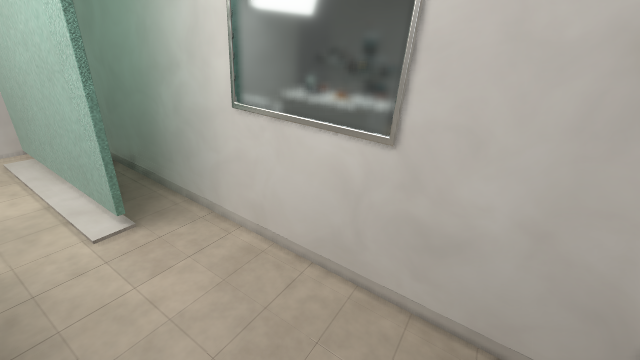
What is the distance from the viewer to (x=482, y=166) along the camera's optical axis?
1.01 m

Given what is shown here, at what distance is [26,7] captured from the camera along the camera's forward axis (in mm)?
1473

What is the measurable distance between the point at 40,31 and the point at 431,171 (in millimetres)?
2103

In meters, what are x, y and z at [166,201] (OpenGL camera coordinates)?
(-1.194, -0.167, -2.157)

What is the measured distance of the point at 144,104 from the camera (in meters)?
2.14

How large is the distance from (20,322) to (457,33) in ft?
6.79

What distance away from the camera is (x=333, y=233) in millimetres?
1502

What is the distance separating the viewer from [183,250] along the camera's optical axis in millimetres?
1668

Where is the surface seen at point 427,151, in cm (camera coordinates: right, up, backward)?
(42.5, 11.3, -109.8)

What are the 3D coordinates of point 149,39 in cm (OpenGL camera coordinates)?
(-113.8, 93.8, -185.1)

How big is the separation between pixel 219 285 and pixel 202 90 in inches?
45.56

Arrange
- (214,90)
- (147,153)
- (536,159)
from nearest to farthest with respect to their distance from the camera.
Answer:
(536,159) → (214,90) → (147,153)

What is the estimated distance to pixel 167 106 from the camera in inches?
78.05

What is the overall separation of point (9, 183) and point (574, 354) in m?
3.68

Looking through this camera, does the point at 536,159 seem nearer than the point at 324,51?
Yes

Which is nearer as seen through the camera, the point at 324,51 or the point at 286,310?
the point at 324,51

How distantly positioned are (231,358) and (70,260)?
3.701ft

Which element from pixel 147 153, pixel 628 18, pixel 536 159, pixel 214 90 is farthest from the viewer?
pixel 147 153

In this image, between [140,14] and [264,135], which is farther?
[140,14]

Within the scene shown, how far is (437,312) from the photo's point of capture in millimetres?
1303

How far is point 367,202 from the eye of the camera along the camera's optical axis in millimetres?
1323

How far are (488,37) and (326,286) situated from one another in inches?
51.22

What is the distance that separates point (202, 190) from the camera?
2078mm
